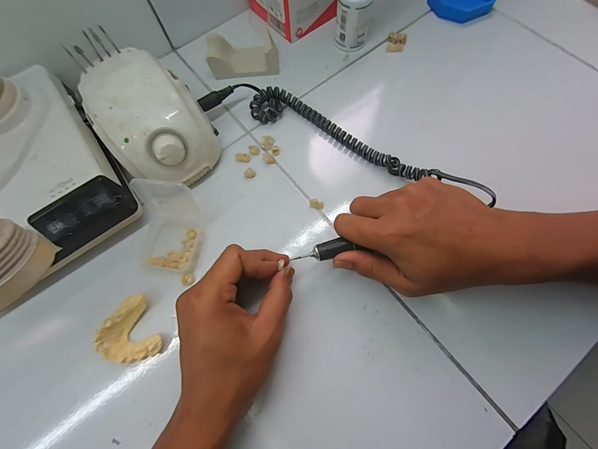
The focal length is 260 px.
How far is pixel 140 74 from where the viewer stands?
26.5 cm

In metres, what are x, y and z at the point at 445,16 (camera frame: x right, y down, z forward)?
(0.215, -0.304, 0.384)

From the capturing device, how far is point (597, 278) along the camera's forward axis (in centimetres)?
20.4

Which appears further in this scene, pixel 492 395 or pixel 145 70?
pixel 145 70

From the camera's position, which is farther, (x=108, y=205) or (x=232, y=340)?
(x=108, y=205)

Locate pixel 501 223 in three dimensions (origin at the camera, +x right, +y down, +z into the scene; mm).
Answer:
(158, -1, 204)

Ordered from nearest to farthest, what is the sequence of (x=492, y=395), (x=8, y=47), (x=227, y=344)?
1. (x=227, y=344)
2. (x=492, y=395)
3. (x=8, y=47)

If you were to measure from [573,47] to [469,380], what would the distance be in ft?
1.876

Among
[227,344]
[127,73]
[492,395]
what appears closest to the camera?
[227,344]

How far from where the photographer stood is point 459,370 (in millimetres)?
240

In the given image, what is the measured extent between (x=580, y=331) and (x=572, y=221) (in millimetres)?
108

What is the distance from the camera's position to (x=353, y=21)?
13.16 inches

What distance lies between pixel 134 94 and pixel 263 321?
249 millimetres

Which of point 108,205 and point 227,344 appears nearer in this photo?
point 227,344

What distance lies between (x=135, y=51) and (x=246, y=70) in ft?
0.427

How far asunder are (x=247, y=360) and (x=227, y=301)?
0.147ft

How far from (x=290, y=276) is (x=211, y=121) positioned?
0.752 ft

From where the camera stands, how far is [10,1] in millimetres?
380

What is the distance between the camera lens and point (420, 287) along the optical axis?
214mm

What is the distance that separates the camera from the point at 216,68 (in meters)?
0.347

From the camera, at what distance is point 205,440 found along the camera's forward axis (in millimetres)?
182

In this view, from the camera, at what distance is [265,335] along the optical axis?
20.7 centimetres

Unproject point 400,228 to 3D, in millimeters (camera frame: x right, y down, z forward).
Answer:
(79, 3, 206)
